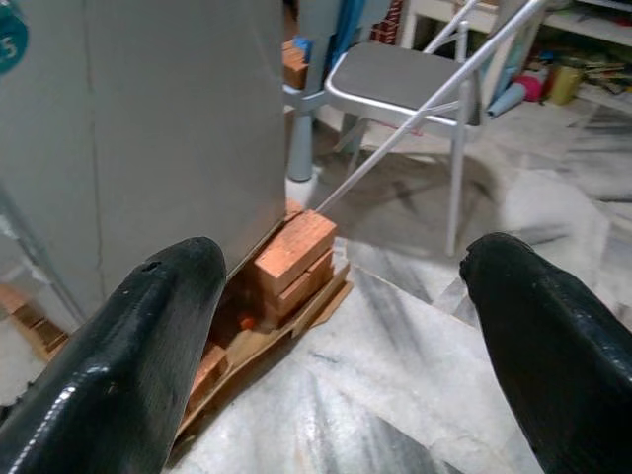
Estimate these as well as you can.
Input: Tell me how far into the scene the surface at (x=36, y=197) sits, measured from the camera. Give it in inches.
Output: approximately 14.9 inches
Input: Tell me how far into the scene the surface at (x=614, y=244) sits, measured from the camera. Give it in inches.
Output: approximately 46.7 inches
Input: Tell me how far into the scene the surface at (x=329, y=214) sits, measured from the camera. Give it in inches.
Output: approximately 46.6 inches
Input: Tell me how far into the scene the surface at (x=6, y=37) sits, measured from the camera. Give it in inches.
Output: approximately 12.1 inches
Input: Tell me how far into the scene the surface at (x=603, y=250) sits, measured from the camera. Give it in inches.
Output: approximately 45.9 inches
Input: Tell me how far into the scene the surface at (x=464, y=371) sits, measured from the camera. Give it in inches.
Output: approximately 34.7 inches
